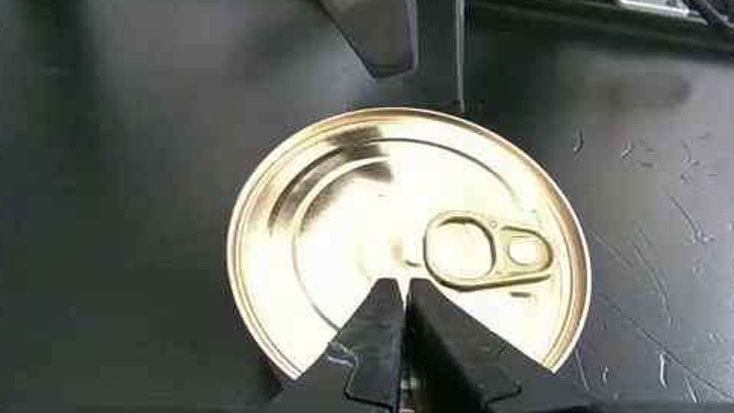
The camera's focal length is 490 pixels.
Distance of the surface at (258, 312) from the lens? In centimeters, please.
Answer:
10.7
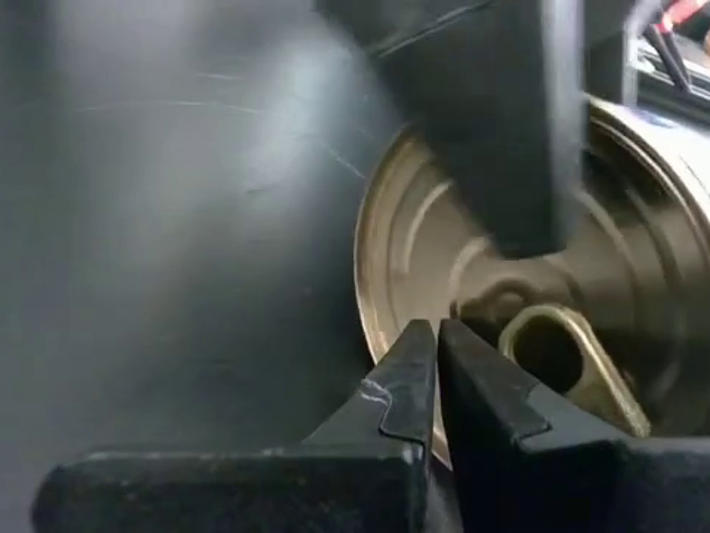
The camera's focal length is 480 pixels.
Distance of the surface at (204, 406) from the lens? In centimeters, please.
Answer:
10.9
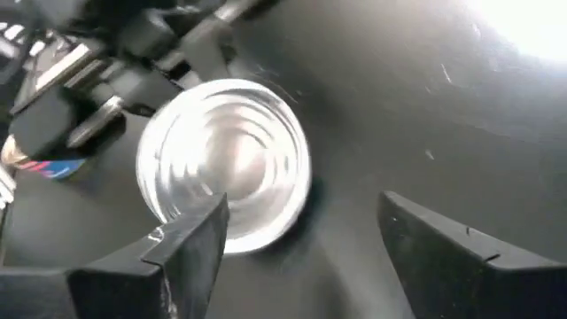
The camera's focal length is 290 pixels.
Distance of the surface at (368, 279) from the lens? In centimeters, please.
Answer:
14.0
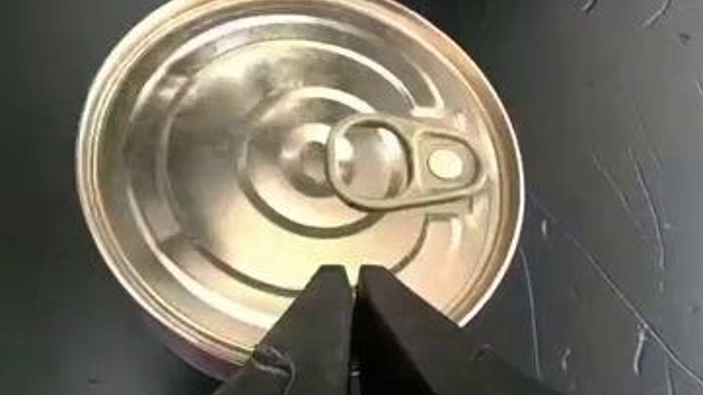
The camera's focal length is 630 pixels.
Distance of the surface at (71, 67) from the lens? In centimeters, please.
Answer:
16.0
